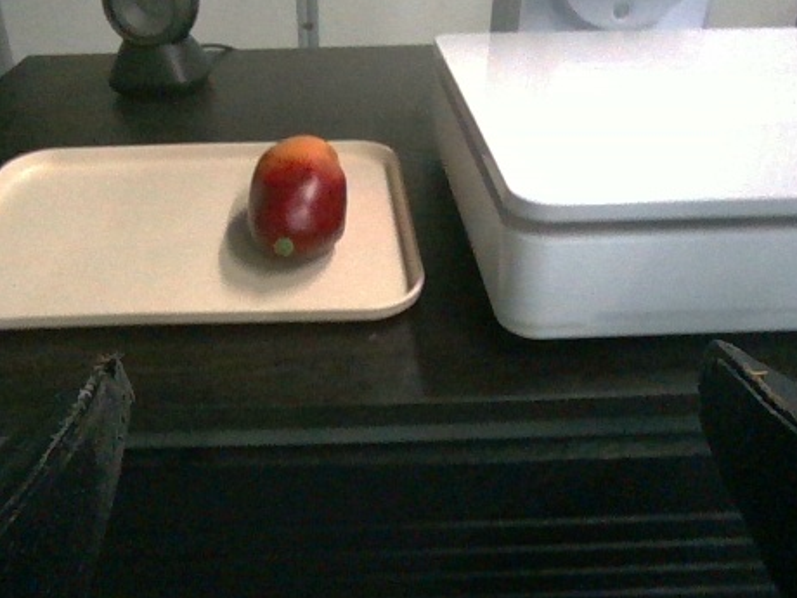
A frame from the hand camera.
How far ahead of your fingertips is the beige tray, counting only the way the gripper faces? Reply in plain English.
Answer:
32.4 cm in the pointing direction.
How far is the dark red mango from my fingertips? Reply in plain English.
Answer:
I estimate 30.5 cm.
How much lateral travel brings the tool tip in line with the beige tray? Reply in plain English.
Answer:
18.9 cm to the left, approximately.
